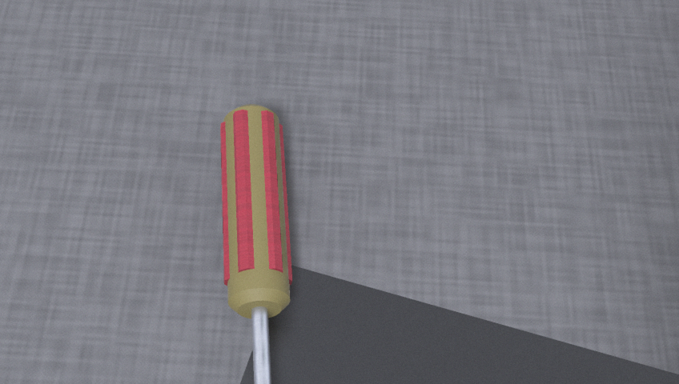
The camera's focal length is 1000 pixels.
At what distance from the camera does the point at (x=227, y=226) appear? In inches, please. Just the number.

13.2

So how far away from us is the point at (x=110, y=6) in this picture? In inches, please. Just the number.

15.9

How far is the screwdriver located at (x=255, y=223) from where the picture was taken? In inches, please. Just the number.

13.0

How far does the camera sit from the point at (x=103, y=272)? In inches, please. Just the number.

13.4

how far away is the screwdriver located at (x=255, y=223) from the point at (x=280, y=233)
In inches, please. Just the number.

0.4

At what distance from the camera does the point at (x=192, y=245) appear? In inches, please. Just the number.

13.7

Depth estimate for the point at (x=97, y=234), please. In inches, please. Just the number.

13.7

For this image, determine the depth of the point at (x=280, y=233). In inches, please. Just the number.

13.1

